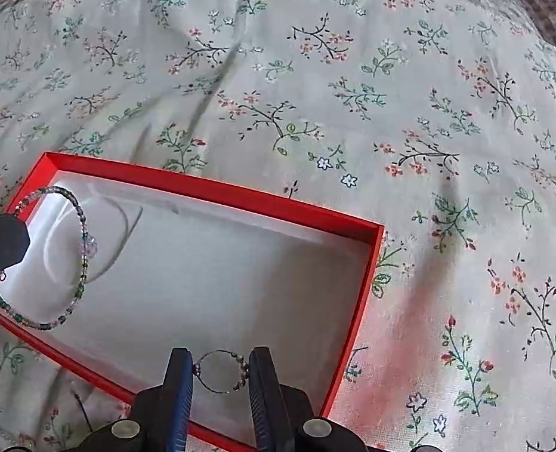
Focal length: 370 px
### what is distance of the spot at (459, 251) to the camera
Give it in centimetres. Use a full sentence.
The camera sees the spot at (459, 251) at a depth of 18.9 cm.

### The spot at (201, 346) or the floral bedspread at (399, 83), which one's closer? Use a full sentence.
Comparing how far the floral bedspread at (399, 83) and the spot at (201, 346) are from the camera, the nearer is the spot at (201, 346).

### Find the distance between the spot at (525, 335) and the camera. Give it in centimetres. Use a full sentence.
In camera coordinates, the spot at (525, 335) has a depth of 16.9 cm.

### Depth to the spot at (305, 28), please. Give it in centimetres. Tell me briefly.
The spot at (305, 28) is at a depth of 30.1 cm.

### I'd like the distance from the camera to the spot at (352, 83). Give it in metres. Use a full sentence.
In camera coordinates, the spot at (352, 83) has a depth of 0.282 m.

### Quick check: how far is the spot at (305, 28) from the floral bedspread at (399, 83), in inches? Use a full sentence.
The estimated distance from the floral bedspread at (399, 83) to the spot at (305, 28) is 3.8 in.

